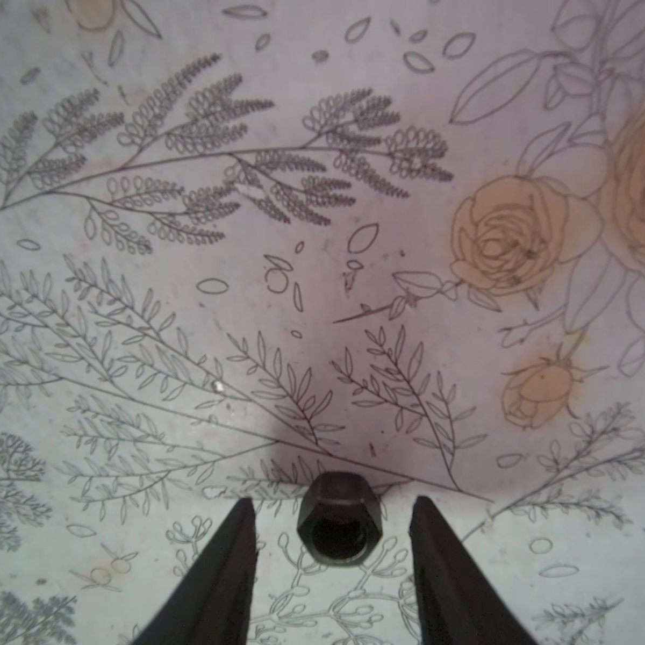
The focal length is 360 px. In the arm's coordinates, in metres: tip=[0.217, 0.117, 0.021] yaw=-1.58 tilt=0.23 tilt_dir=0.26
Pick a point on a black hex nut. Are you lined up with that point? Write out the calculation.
Black hex nut: pixel (339, 524)
Where the gripper would land: (330, 518)
Gap right in the image ≈ 0.002 m
Gap up in the image ≈ -0.005 m
Image right, in the arm's axes = (cos(yaw), sin(yaw)) = (cos(-1.58), sin(-1.58)) = (-0.009, -1.000)
Image up, in the arm's axes = (-sin(yaw), cos(yaw)) = (1.000, -0.009)
Move = gap right × image right + gap up × image up = 0.002 × (-0.009, -1.000) + (-0.005) × (1.000, -0.009) = (-0.005, -0.002) m
Target = tip + move = (0.217, 0.117) + (-0.005, -0.002) = (0.212, 0.115) m
Distance to move = √((-0.005)² + (-0.002)²) = 0.005 m
Lined up (within 0.02 m)? 0.005 < 0.02, so yes
